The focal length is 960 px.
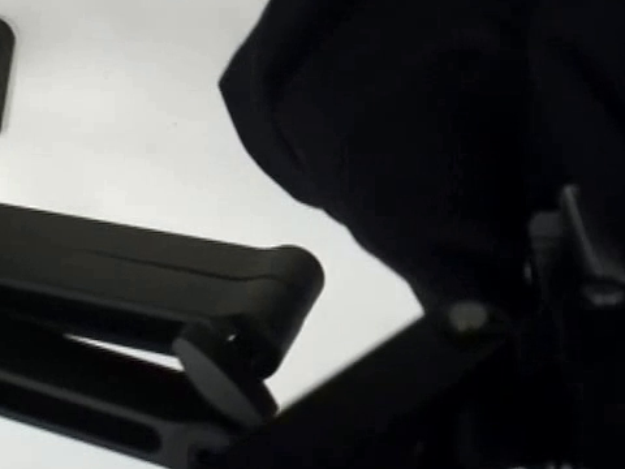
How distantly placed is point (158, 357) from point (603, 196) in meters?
0.209

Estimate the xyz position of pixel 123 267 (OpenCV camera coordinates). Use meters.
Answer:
(-0.064, 0.011, 0.342)

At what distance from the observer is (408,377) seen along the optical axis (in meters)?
0.112

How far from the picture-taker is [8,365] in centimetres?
31.5

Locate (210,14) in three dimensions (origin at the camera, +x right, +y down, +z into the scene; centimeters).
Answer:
(-5.5, -12.1, 52.6)

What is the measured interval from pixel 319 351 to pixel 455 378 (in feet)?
1.601

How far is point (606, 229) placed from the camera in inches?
5.81

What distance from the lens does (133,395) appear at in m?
0.307

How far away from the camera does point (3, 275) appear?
13.16 inches

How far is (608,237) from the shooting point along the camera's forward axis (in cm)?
14.5

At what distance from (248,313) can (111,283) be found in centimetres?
5.0

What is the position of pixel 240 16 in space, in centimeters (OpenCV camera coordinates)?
(-3.9, -11.9, 52.1)

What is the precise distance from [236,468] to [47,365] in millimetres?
228

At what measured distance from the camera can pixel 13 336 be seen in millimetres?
324

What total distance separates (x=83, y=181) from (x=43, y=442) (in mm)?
200

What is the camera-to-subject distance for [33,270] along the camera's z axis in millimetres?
339

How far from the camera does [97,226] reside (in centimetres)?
36.9
